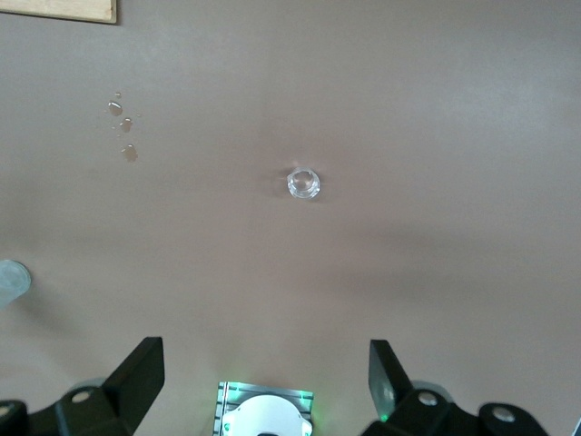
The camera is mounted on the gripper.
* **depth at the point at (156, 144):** 0.584 m
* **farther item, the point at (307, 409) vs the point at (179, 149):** The point at (307, 409)
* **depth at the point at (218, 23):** 0.537 m
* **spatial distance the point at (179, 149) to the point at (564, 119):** 0.642 m
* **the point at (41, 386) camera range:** 0.703 m
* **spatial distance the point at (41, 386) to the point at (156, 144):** 0.553 m
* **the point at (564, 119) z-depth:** 0.578 m
